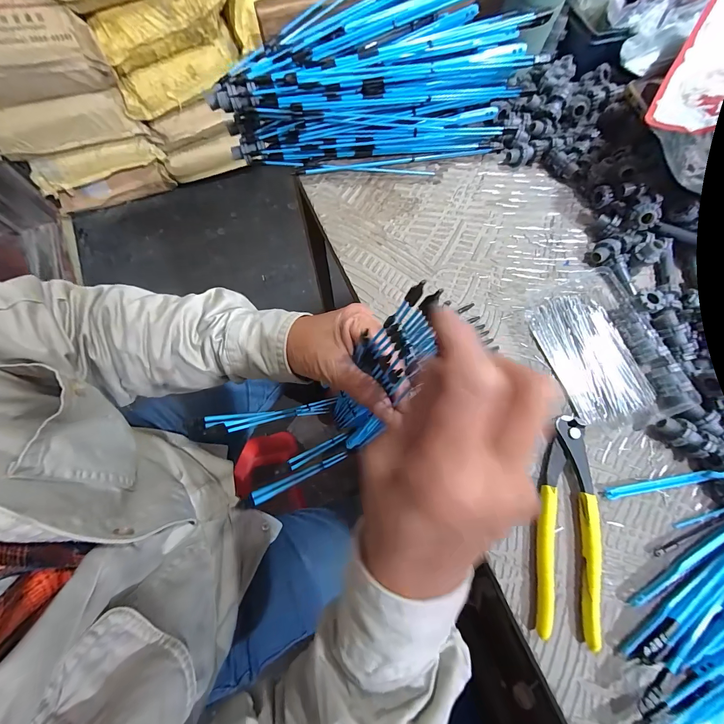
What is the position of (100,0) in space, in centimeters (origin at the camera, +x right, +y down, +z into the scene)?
(-67.3, -92.9, 81.9)

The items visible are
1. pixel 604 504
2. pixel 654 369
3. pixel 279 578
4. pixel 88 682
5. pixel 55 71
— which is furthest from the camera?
pixel 55 71

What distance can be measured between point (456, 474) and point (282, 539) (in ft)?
1.389

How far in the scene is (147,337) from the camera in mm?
265

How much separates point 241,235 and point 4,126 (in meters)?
0.689

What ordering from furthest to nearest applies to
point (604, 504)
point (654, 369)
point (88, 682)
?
point (654, 369) > point (604, 504) > point (88, 682)

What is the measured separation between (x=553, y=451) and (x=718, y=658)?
166mm

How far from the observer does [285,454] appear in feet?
2.869

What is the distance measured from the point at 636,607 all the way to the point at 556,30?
618 mm

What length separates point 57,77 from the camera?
2.939 feet

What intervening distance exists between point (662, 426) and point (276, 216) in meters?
1.331

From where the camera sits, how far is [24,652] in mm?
130

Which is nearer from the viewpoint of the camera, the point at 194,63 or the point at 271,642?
the point at 271,642

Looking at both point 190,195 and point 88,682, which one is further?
point 190,195

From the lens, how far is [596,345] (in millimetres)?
317

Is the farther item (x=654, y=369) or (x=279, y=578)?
(x=279, y=578)

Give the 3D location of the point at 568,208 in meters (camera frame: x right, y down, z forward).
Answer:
(0.241, -0.179, 0.371)

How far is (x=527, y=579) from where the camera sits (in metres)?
0.250

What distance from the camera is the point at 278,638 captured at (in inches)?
14.68

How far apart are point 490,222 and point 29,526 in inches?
17.20

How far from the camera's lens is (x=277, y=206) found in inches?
49.89

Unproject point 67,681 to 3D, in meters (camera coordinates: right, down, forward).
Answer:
(-0.138, 0.150, 0.149)

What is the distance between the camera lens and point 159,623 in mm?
185
